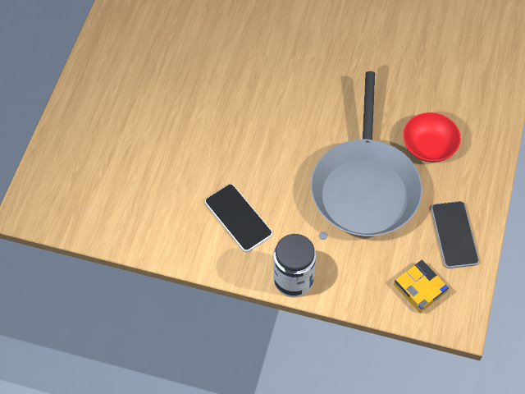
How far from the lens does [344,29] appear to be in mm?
2427

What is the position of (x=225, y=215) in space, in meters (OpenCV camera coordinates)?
(-0.081, 0.040, 2.171)

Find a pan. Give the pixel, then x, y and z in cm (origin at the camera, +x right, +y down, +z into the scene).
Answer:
(366, 181), at (22.9, -3.3, 221.6)

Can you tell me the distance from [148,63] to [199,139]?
24.8 centimetres

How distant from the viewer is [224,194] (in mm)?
2197

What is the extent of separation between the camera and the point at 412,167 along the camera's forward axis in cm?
219.1

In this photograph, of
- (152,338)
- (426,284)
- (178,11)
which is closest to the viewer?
(426,284)

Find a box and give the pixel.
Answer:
(421, 286)

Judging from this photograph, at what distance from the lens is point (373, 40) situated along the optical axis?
2.411 metres

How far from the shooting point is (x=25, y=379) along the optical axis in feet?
9.788

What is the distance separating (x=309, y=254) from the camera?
1985 mm

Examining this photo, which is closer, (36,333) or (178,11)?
(178,11)

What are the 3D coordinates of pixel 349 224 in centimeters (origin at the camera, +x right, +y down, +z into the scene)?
(18.6, 5.9, 216.4)

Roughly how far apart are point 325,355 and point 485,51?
3.565 ft

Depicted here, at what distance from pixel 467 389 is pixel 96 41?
148.2cm

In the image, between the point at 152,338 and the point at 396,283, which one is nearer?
the point at 396,283

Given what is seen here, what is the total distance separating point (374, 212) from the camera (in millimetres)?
2179

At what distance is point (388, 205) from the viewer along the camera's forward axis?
2.186 meters

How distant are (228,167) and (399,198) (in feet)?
1.260
